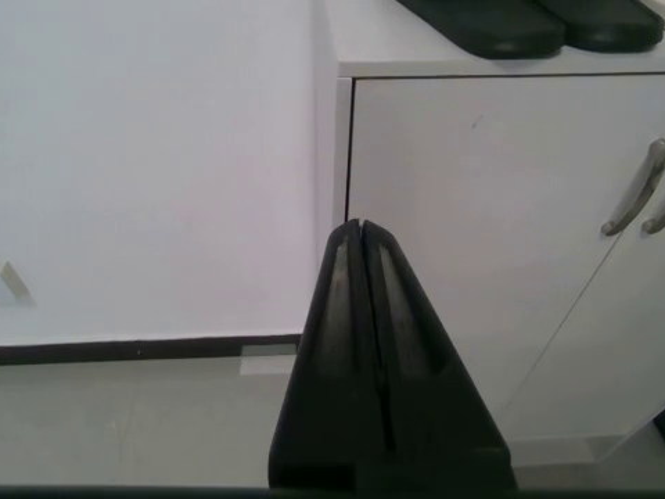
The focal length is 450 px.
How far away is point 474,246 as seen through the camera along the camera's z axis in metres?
0.376

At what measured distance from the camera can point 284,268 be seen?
75.0 centimetres

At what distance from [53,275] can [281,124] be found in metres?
0.461

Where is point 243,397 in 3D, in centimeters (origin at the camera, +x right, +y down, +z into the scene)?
(-17.4, 28.3, 85.9)

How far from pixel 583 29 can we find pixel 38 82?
551 millimetres

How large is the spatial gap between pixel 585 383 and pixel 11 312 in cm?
90.9

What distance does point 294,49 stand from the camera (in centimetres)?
50.9

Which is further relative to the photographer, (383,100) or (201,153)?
(201,153)

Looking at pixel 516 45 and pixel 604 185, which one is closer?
pixel 516 45

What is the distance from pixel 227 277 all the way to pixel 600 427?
635 mm

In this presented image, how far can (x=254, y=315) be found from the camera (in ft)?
2.728

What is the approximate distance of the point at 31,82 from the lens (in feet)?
1.682

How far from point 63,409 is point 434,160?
0.844 m

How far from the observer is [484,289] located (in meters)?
0.420

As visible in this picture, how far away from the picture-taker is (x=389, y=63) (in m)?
0.259

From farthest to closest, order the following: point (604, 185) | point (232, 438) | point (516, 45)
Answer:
point (232, 438)
point (604, 185)
point (516, 45)

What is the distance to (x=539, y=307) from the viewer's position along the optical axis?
1.472 ft

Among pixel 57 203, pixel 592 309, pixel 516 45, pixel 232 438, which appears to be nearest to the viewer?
pixel 516 45

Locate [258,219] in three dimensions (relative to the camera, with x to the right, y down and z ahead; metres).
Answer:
(-0.113, -0.045, 0.673)

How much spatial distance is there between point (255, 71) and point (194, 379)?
1.985 feet

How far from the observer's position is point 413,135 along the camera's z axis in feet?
0.963

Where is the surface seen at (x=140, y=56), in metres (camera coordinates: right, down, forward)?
(-0.219, -0.219, 0.507)

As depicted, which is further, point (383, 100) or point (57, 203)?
point (57, 203)
